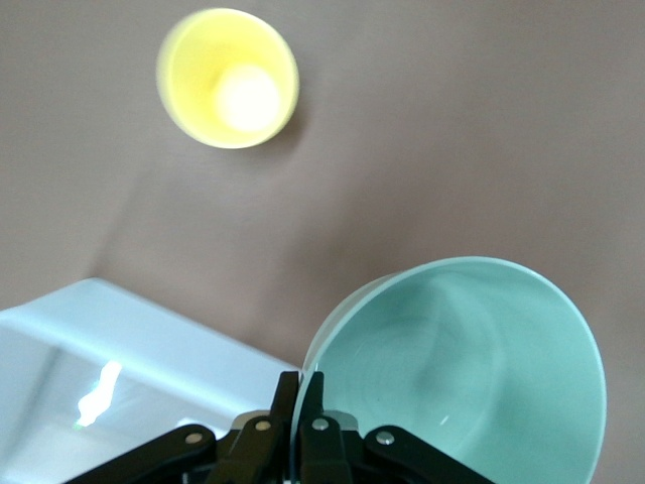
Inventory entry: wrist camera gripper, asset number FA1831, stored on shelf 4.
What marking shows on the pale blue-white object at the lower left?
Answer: A bright, shiny reflection
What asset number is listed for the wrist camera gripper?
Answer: FA1831
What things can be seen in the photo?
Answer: Yellow cup, teal cup, pale blue-white container, black gripper
Under 20 centimetres from the camera, pixel (325, 51)?
Answer: no
The bowl @ (475, 369) — depth?
Answer: 19.8 centimetres
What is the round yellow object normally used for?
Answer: Holding drinks
what depth is pixel (427, 382) at
Answer: 20.0 centimetres
